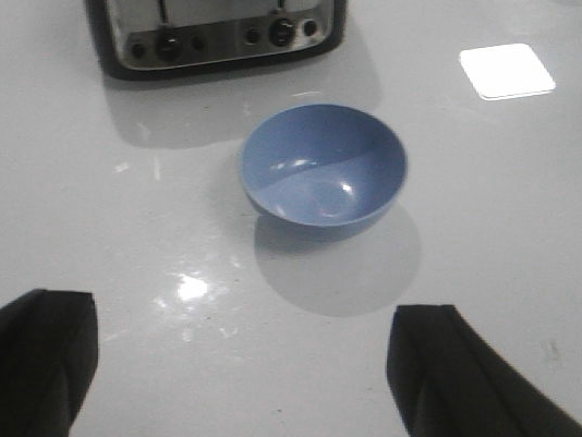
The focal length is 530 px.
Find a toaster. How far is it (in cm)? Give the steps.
Location: (160, 25)
Edges: (93, 26), (343, 26)
Span in pixels = 343 - 93 = 250 px
Physical span ≈ 25.3 cm
Depth = focal length · physical span / span in pixels = 530 · 25.3 / 250 = 53.6 cm
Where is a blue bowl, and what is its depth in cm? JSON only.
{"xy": [323, 165], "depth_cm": 48.1}
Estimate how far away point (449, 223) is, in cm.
44.7
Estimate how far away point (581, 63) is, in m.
0.568
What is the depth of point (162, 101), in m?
0.565
